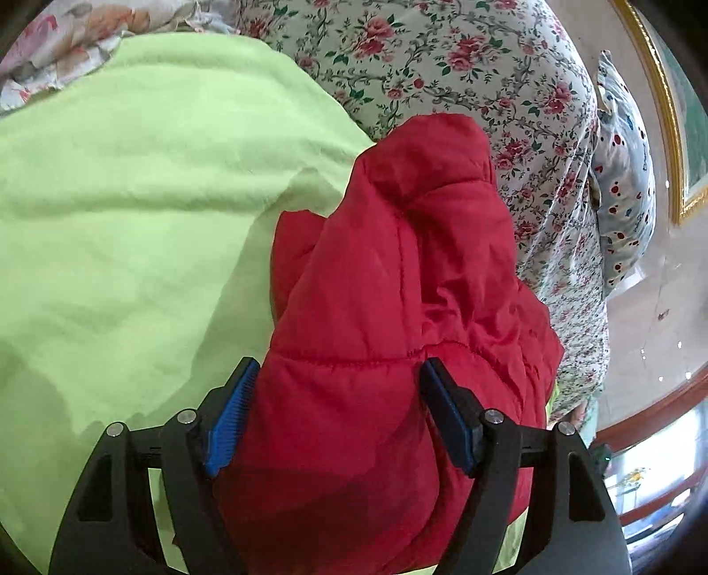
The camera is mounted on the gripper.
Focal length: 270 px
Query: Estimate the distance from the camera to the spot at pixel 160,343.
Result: 11.4 cm
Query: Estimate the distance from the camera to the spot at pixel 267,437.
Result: 8.5 cm
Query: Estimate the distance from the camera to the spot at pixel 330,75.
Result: 24.0 cm
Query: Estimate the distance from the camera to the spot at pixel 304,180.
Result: 20.5 cm
